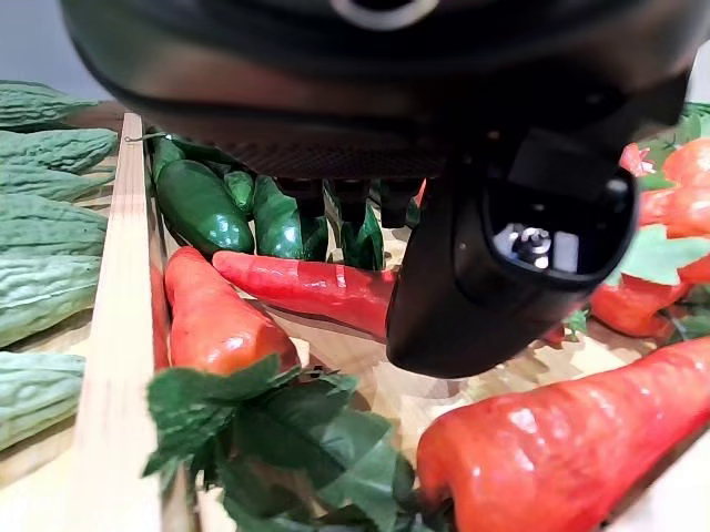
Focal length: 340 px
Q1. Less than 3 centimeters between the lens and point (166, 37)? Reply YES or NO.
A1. NO.

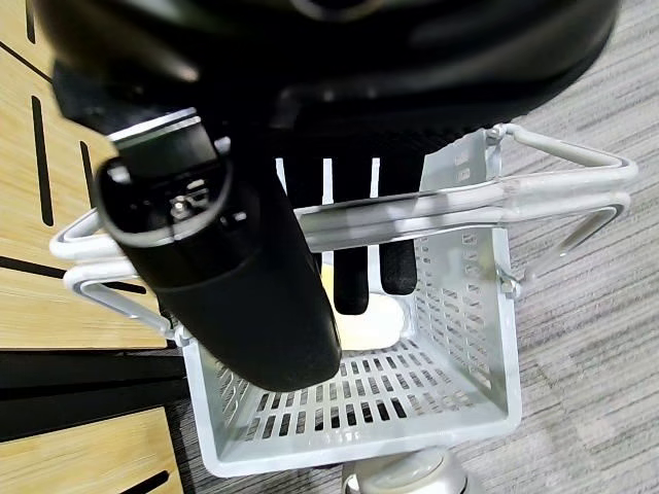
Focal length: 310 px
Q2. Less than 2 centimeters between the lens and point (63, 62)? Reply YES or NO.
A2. NO.

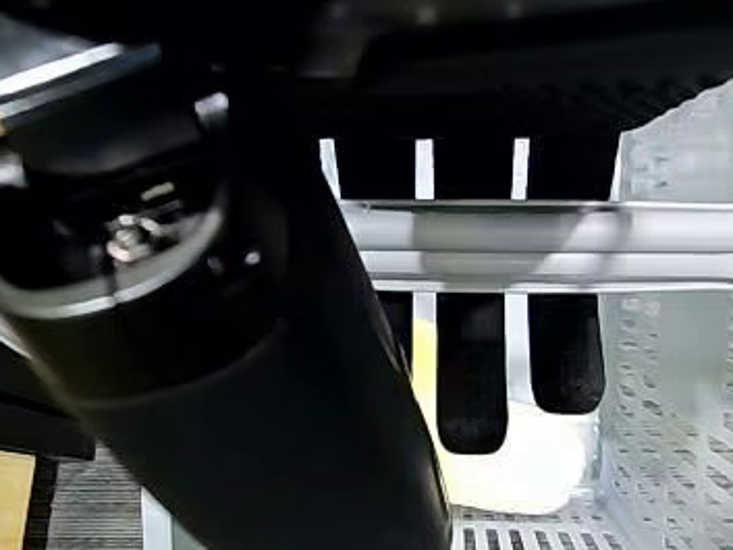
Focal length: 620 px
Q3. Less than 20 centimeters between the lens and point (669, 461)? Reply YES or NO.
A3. NO.

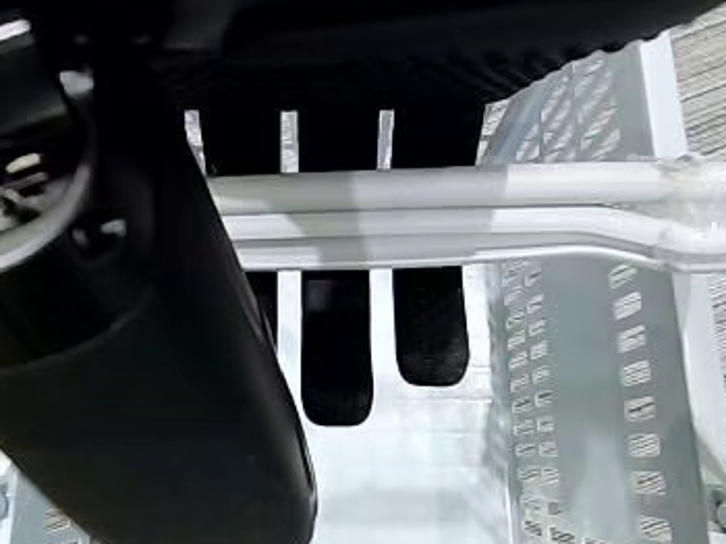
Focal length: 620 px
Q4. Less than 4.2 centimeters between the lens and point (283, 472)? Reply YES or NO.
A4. NO.

